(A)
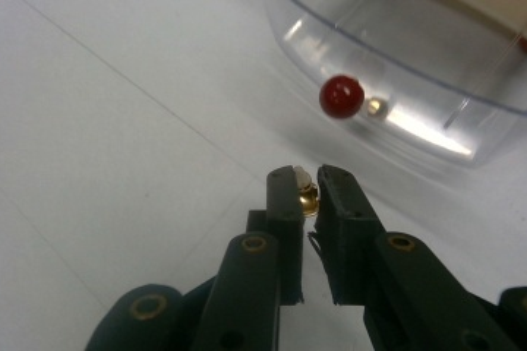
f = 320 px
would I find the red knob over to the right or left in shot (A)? right
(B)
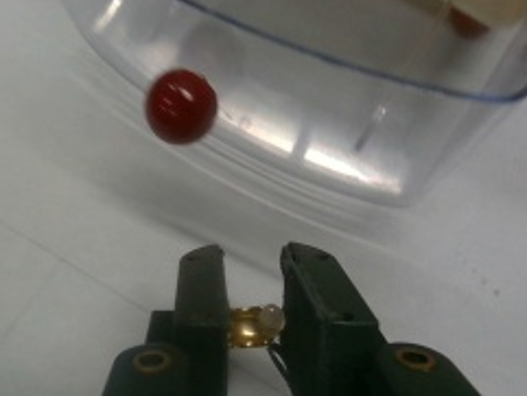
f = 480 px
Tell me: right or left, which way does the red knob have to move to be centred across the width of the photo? right
